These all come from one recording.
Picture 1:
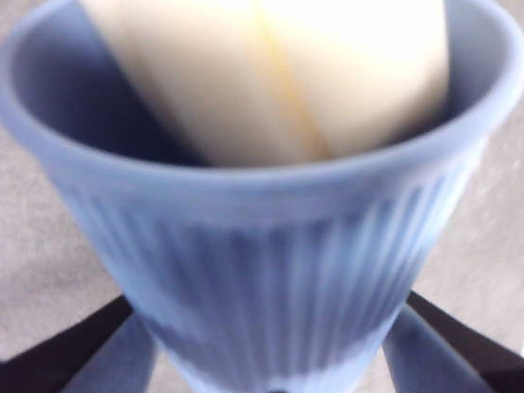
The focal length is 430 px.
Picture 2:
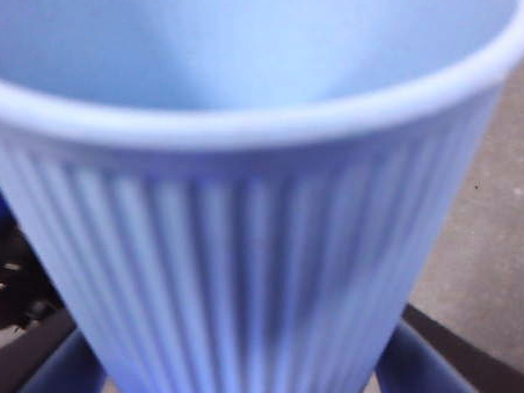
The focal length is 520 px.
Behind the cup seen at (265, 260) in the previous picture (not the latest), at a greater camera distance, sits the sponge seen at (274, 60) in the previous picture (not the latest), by 3 cm.
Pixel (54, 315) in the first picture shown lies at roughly 20 cm from the camera.
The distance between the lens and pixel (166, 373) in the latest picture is 8 cm.
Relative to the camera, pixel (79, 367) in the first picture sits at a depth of 8 cm.
